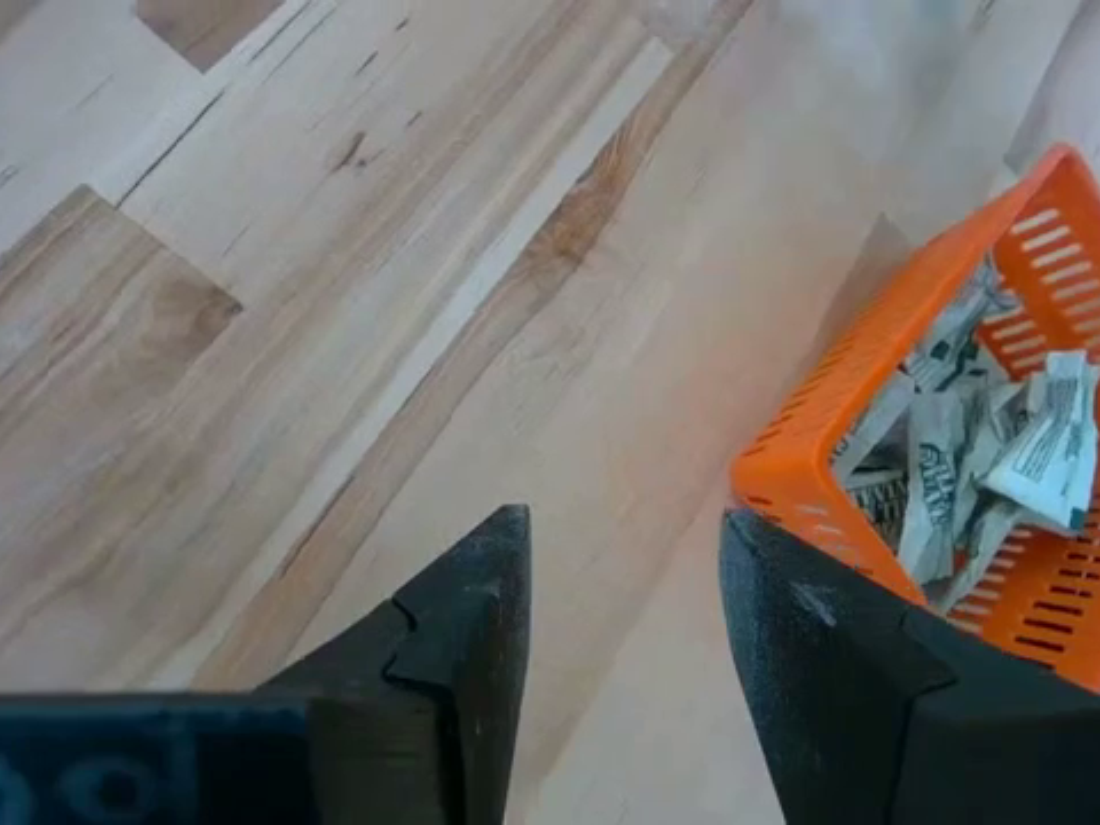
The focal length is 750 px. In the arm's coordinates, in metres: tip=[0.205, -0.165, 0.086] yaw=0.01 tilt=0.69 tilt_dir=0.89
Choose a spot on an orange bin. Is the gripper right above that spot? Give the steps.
Orange bin: pixel (1057, 603)
Going straight down, the gripper lands at: (441, 546)
Offset right in the picture: about 0.186 m
Offset up in the picture: about -0.019 m
Picture right, in the arm's axes = (cos(yaw), sin(yaw)) = (cos(0.01), sin(0.01)) = (1.000, 0.010)
Picture up, in the arm's axes = (-sin(yaw), cos(yaw)) = (-0.010, 1.000)
Move = offset right * picture right + offset up * picture up = 0.186 * (1.000, 0.010) + (-0.019) * (-0.010, 1.000) = (0.186, -0.017) m
Target = tip + move = (0.205, -0.165) + (0.186, -0.017) = (0.391, -0.182) m
Distance to move = sqrt(0.186^2 + (-0.017)^2) = 0.187 m
Lined up (within 0.02 m)? 0.187 >= 0.02, so no
